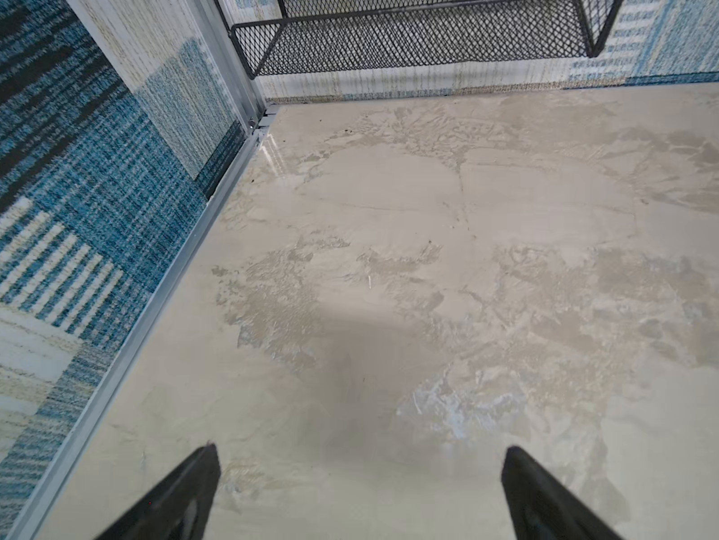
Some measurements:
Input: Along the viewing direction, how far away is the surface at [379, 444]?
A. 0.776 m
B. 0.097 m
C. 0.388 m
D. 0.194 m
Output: D. 0.194 m
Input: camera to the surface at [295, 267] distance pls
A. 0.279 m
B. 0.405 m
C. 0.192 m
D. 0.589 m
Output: A. 0.279 m
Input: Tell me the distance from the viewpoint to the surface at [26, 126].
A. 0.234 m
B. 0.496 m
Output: A. 0.234 m
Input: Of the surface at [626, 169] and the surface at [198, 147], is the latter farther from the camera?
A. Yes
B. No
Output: A. Yes
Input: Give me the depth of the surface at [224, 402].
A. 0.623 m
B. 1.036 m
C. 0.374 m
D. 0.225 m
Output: D. 0.225 m
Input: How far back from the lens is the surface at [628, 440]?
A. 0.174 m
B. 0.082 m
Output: A. 0.174 m
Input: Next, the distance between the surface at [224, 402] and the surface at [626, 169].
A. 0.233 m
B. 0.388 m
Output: B. 0.388 m
